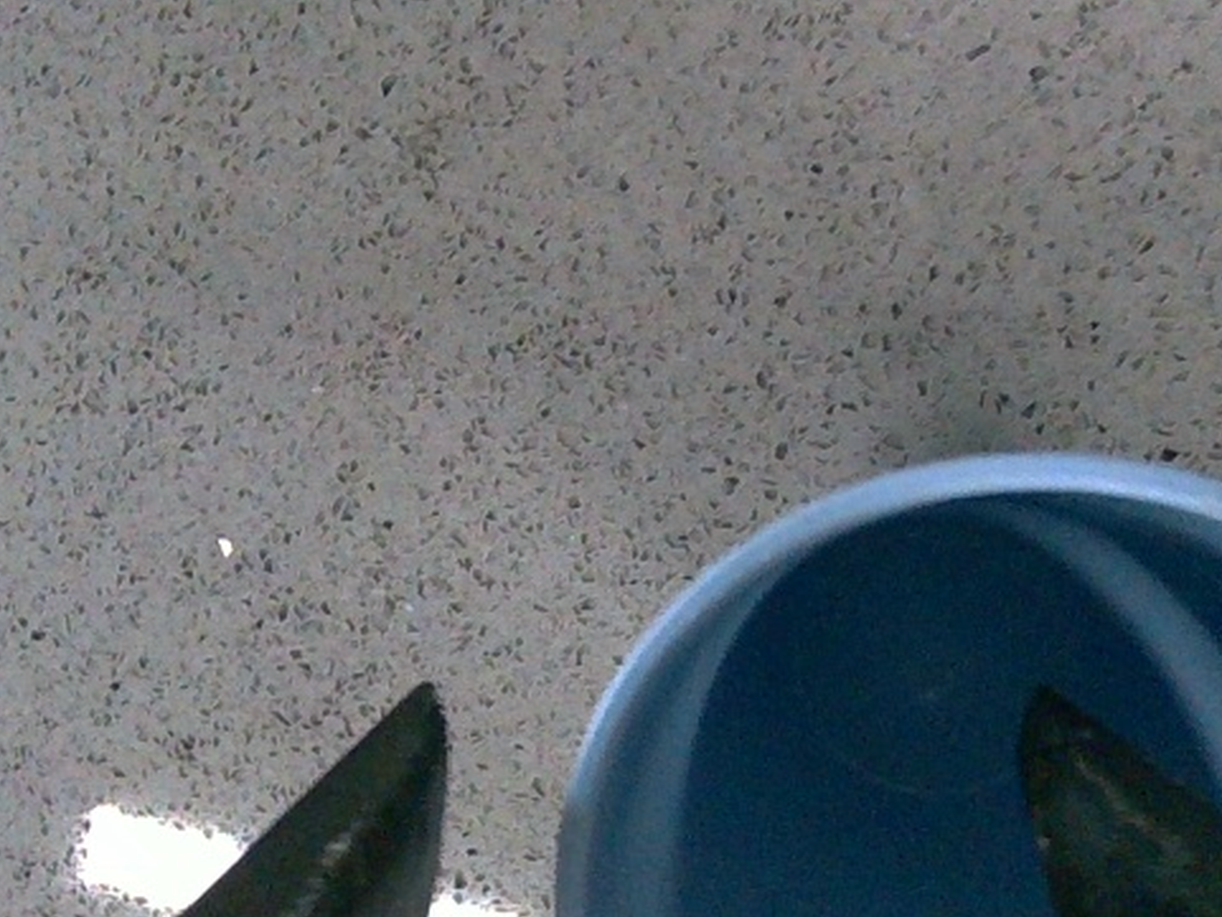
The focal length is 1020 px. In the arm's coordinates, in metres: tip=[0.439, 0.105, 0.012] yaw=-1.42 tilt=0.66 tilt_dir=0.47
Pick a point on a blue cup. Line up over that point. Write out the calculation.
Blue cup: pixel (961, 600)
Going straight down, the gripper lands at: (712, 720)
Offset right in the picture ≈ 0.032 m
Offset up in the picture ≈ 0.012 m
Picture right, in the arm's axes = (cos(yaw), sin(yaw)) = (cos(-1.42), sin(-1.42)) = (0.150, -0.989)
Picture up, in the arm's axes = (-sin(yaw), cos(yaw)) = (0.989, 0.150)
Move = offset right × picture right + offset up × picture up = 0.032 × (0.150, -0.989) + 0.012 × (0.989, 0.150) = (0.017, -0.030) m
New position = tip + move = (0.439, 0.105) + (0.017, -0.030) = (0.456, 0.075) m
Length of the move = √(0.017² + (-0.030)²) = 0.034 m
Lined up before moving (within 0.02 m)? 0.034 ≥ 0.02, so no
